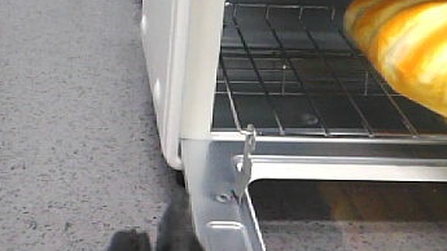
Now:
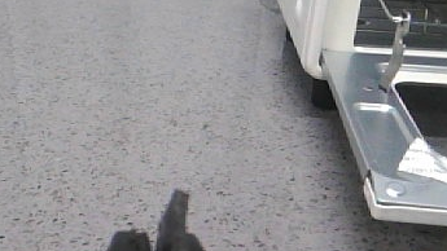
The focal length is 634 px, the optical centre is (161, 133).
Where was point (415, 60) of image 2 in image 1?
[268, 147]
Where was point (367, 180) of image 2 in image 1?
out of view
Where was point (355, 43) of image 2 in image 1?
[212, 128]
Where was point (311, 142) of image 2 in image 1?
hidden
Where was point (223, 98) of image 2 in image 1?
[87, 182]
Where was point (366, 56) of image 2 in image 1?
[222, 146]
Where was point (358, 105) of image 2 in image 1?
[210, 224]
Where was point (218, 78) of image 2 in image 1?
[83, 150]
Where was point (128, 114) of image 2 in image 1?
out of view
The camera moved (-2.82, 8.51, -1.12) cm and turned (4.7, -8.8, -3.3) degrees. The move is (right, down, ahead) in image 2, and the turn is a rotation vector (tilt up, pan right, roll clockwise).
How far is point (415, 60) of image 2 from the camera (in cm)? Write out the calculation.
Match in image 1: (268, 147)
Lens distortion: small
With the camera's turn undone = (268, 147) rotated by (-4.7, 8.8, 3.3) degrees = (370, 210)
Parallax in y = 210 - 60 = 150 px
Pixels from centre = 210 - 133 = 77 px
Depth = (focal length * move down - pixels from centre * move ahead) / parallax = (634 * 8.51 - 77 * (-1.12)) / 150 = (5395.34 - (-86.24)) / 150 = 5481.58 / 150 = 36.5 cm
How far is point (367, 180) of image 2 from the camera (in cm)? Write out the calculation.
Match in image 1: out of view, so can't triangulate
Depth ~ 24.9 cm
